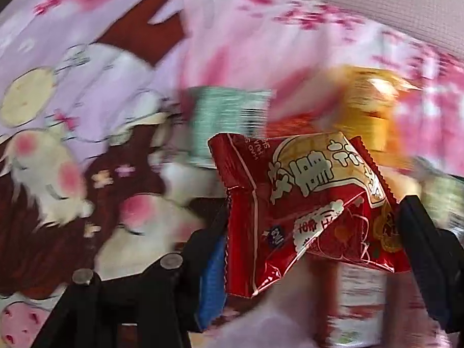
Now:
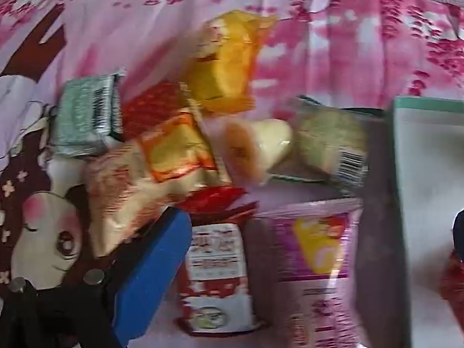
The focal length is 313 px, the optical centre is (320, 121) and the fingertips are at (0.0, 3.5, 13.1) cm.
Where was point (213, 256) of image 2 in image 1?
[361, 286]
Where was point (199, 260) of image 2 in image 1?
[349, 289]
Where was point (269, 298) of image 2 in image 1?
[395, 321]
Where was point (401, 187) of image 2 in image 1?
out of view
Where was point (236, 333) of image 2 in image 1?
out of view
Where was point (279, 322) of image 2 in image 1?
[400, 339]
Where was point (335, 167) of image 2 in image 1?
[445, 223]
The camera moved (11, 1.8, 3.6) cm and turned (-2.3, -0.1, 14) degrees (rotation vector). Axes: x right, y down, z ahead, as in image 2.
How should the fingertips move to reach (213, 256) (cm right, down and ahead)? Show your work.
Same point in image 1: (361, 286)
Lens distortion: too large to triangulate
Depth by eye: about 15.2 cm
Right of the camera: about -5.8 cm
Down from the camera: about 7.3 cm
Offset = (right, down, depth) - fingertips = (-5.8, 7.3, 15.2) - (0.0, 3.5, 13.1) = (-5.8, 3.8, 2.1) cm
Between the fingers? no
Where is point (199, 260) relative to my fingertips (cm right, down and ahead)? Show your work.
Same point in image 1: (349, 289)
Lens distortion: too large to triangulate
Depth by eye: about 14.9 cm
Right of the camera: about -6.6 cm
Down from the camera: about 7.5 cm
Offset = (right, down, depth) - fingertips = (-6.6, 7.5, 14.9) - (0.0, 3.5, 13.1) = (-6.6, 4.0, 1.8) cm
Between the fingers? no
